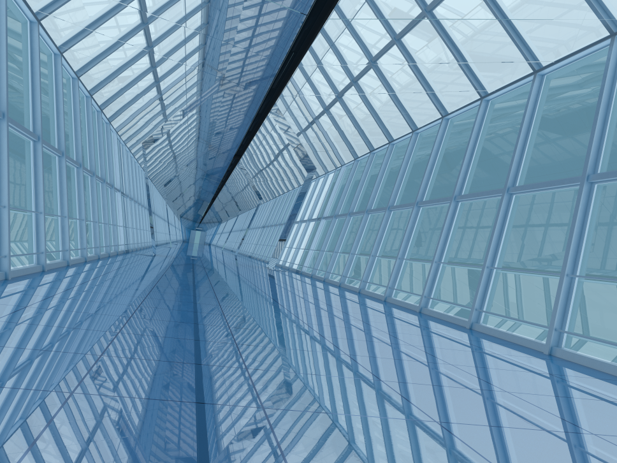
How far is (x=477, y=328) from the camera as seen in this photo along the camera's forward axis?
362 inches

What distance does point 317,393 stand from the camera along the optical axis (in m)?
3.90

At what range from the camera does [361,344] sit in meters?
6.20

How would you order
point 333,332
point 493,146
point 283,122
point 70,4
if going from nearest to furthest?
point 333,332, point 70,4, point 283,122, point 493,146

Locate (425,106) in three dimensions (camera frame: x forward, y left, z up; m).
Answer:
(12.16, -2.69, 2.75)

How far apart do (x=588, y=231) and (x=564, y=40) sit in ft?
121

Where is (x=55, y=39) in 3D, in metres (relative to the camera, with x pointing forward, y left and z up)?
(10.76, 5.39, 3.89)

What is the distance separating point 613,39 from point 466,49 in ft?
7.17

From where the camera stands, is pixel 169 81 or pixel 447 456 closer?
pixel 447 456

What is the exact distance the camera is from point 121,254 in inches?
784

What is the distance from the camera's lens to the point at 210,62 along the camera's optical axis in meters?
9.17

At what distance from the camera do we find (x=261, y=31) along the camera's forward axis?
279 inches

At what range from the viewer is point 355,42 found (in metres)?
7.20

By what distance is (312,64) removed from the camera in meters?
8.14

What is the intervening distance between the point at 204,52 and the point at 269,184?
2151cm

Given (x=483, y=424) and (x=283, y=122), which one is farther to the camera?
(x=283, y=122)

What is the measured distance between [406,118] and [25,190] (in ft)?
55.4

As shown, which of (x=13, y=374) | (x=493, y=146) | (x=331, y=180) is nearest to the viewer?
(x=13, y=374)

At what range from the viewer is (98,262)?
46.4ft

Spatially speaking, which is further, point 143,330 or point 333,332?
point 333,332

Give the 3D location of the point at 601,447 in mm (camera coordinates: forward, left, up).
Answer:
(3534, -1625, -1133)

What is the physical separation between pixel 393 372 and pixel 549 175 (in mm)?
39270

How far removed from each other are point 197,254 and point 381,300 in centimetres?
1987
